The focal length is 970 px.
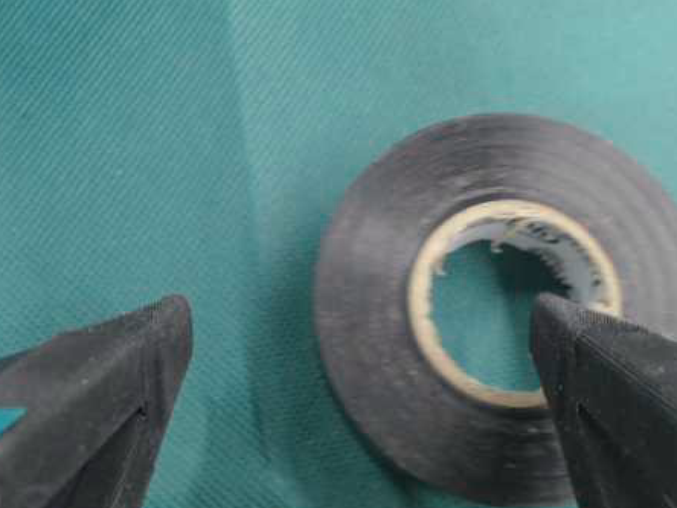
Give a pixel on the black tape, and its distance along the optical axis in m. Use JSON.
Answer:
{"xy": [513, 304], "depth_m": 0.185}

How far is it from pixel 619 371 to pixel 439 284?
0.068 metres

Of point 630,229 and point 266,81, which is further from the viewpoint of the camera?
point 266,81

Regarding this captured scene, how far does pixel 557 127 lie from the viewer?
0.580 ft

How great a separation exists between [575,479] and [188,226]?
0.285ft

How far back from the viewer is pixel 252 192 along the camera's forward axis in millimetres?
189

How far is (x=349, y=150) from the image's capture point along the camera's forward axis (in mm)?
192

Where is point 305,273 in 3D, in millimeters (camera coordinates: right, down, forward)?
(-6, 4, 185)

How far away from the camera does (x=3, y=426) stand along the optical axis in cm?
10.2

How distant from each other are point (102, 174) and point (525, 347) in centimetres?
8.8

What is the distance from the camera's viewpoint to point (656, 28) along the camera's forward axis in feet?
0.664

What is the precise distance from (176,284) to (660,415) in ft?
0.334

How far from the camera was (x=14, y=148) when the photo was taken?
0.620 feet

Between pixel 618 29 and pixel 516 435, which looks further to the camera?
pixel 618 29

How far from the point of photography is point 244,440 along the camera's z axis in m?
0.176

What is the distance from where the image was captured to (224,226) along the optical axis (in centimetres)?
18.7

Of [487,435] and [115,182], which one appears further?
[115,182]

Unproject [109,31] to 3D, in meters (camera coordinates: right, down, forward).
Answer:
(-0.046, -0.045, 0.196)
